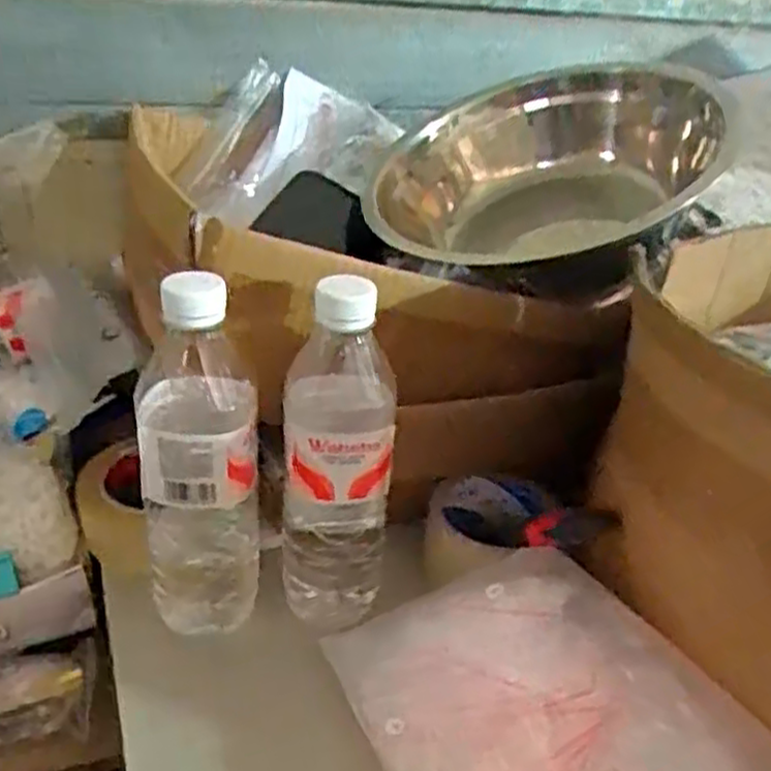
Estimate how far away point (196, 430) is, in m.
0.426
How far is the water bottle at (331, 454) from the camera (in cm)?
47.6
